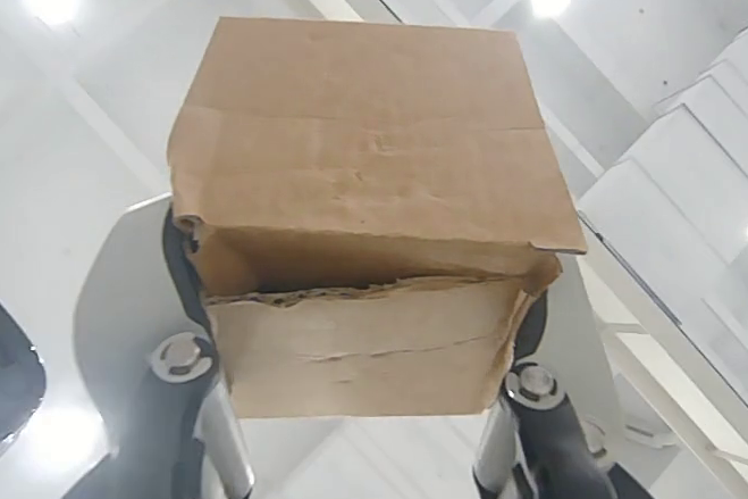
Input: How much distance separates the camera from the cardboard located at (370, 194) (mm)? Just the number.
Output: 104
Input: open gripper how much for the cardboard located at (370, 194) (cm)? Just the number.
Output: 8
